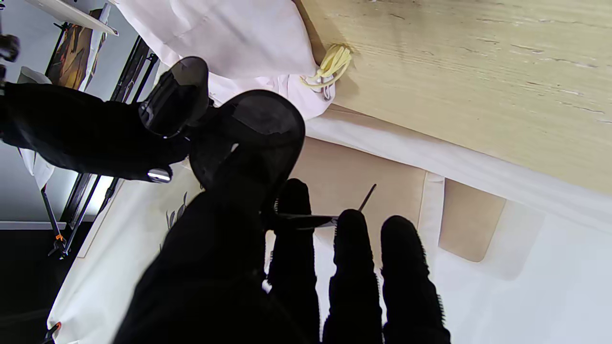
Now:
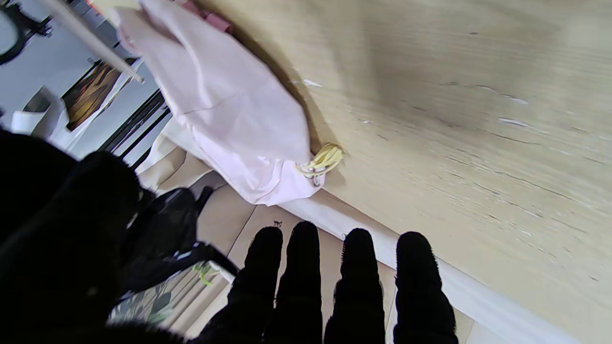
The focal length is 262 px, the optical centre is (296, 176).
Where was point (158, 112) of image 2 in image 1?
[145, 65]
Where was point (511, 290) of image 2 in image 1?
[547, 163]
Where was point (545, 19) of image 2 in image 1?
out of view
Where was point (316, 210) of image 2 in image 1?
[331, 128]
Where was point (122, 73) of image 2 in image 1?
[94, 30]
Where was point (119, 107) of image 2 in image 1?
[105, 70]
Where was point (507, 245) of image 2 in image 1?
[547, 113]
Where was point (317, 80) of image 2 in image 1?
out of view
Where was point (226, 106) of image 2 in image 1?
[208, 22]
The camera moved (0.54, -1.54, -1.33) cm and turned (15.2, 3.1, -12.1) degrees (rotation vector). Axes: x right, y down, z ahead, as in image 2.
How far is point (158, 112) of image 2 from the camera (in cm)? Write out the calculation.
In image 1: (145, 65)
Lens distortion: small
Corrected for the turn = (145, 65) rotated by (-15.2, -3.1, 12.1) degrees = (158, 110)
Parallax in y = 110 - 112 = -2 px, too small to triangulate
Depth by eye ≈ 230.6 cm
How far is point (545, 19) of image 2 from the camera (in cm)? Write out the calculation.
In image 1: out of view, so can't triangulate
Depth by eye ≈ 11.3 cm
